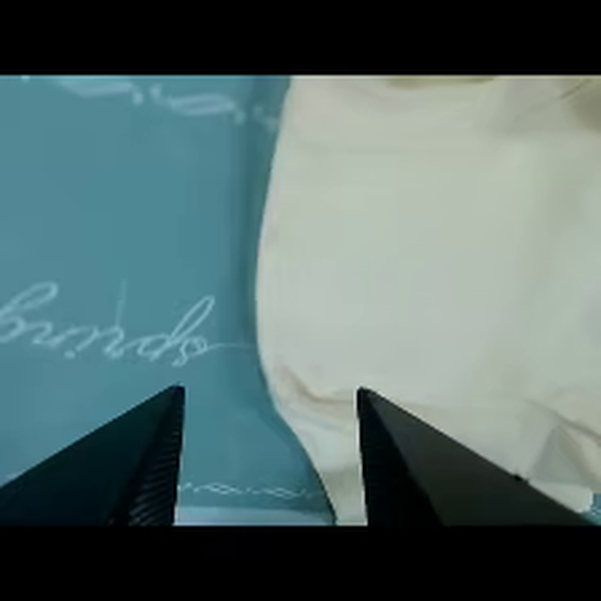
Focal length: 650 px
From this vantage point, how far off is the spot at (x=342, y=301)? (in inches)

Roughly 12 inches

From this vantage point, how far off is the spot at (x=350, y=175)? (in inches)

Roughly 10 inches

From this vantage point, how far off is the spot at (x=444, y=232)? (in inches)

Roughly 11 inches

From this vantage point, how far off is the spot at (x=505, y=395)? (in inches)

Roughly 14 inches

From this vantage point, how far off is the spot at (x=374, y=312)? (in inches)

Roughly 12 inches

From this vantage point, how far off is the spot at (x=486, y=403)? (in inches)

Roughly 14 inches

